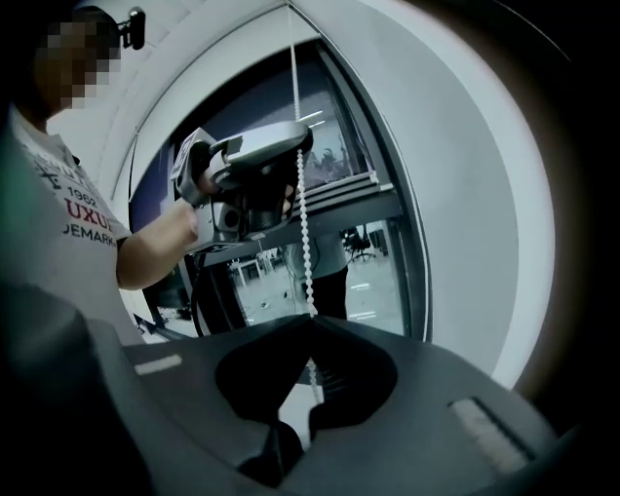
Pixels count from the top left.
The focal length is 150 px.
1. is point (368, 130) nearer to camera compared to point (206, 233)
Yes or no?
No.
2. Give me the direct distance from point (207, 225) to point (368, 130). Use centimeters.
43.8
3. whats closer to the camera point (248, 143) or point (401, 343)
point (401, 343)
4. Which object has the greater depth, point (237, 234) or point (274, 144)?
point (237, 234)
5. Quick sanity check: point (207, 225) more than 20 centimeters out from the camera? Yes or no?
No.
